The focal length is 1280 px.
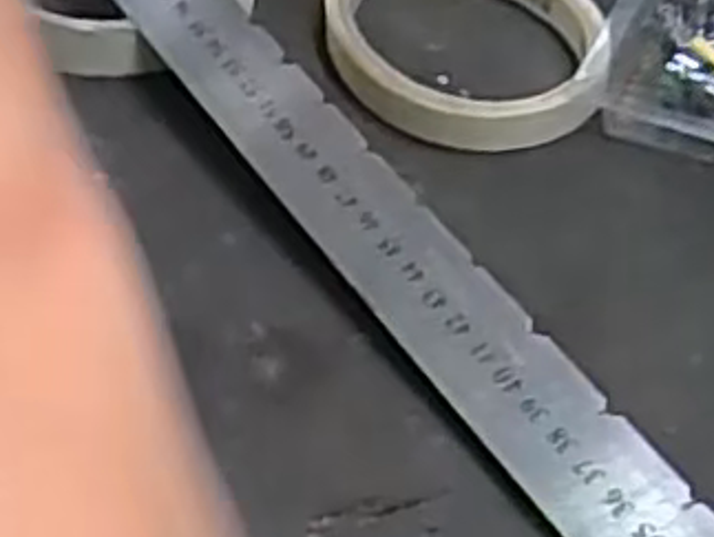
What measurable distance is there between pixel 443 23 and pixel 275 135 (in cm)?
9.7

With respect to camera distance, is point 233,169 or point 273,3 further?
point 273,3

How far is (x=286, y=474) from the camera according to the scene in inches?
11.36

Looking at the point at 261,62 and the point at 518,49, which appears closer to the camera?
the point at 261,62

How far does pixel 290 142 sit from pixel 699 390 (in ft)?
0.415

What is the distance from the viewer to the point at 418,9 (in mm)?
428

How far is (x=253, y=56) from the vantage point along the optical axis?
369mm

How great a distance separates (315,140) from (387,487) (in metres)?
0.106

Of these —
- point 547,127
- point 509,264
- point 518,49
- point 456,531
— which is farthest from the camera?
point 518,49

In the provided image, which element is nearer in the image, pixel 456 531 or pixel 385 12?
pixel 456 531

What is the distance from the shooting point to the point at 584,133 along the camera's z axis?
375mm

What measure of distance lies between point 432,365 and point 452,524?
41mm

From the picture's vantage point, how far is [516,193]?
0.356m

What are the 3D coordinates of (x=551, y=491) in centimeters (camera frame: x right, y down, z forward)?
(4.3, 4.9, 28.0)

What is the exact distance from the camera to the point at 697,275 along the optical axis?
331 mm

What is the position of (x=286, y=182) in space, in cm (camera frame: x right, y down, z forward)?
(-1.9, -2.3, 34.5)

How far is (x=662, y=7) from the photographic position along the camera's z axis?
403mm

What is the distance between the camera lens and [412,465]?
290mm

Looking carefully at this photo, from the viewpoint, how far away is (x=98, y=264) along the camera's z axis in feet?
0.551

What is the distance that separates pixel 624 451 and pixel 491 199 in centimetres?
9.8

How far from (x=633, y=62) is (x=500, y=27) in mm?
48

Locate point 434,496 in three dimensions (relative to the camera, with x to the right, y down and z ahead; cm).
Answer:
(1.7, 5.1, 28.5)

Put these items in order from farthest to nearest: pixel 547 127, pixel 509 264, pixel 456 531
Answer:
1. pixel 547 127
2. pixel 509 264
3. pixel 456 531
